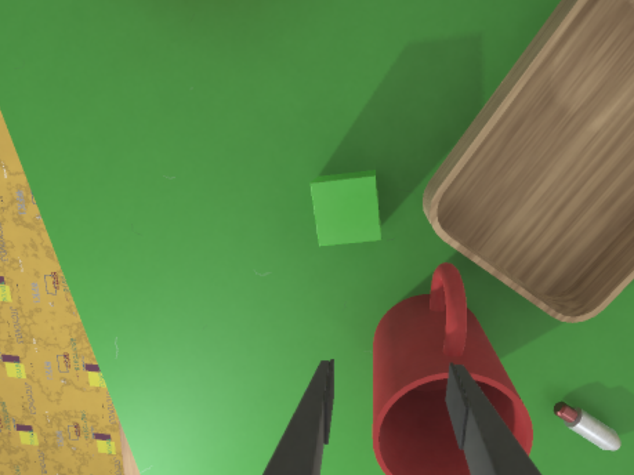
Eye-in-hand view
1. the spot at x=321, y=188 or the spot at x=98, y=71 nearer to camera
The spot at x=321, y=188.
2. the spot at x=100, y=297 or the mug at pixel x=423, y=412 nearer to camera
The mug at pixel x=423, y=412.
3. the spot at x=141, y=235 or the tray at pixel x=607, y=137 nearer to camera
The tray at pixel x=607, y=137.
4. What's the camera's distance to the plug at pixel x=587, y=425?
Roughly 271 millimetres.
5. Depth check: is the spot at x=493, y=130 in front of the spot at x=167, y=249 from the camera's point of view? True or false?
True.
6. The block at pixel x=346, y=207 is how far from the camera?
Roughly 239 millimetres.
